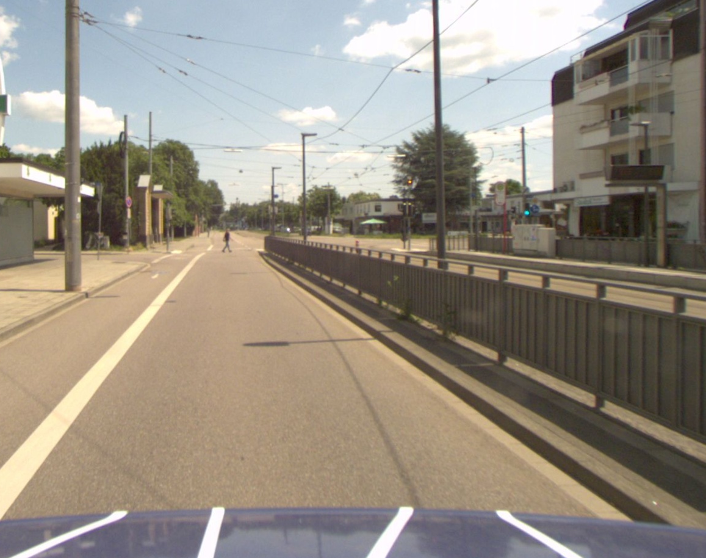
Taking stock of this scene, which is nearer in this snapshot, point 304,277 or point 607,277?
point 304,277

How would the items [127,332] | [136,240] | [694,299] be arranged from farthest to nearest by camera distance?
[136,240], [694,299], [127,332]

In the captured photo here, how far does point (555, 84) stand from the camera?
4283 cm

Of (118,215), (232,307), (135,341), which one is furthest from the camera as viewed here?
(118,215)

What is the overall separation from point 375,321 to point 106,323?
4724mm

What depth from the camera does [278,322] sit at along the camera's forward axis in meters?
10.0

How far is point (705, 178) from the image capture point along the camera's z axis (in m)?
32.0

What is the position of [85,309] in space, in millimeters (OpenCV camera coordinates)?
(-5725, 702, 10940)

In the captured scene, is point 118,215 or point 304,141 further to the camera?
point 118,215

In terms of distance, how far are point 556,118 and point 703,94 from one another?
474 inches

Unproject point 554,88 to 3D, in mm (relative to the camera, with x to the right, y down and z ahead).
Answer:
(13419, -13600, 42811)

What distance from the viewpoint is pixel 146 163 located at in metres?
51.1

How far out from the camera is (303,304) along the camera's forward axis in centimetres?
1249

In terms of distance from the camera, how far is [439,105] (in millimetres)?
7534

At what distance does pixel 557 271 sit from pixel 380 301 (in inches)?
519

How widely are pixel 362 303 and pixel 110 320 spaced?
4.94 m

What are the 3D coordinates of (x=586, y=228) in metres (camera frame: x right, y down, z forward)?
(14.39, -3.50, 41.08)

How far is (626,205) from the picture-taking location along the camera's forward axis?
37583 millimetres

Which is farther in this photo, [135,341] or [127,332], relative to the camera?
[127,332]

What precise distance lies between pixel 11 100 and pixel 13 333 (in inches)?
447

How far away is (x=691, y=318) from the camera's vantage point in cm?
1306

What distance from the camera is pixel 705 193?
32.1 m

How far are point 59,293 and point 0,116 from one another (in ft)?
22.9
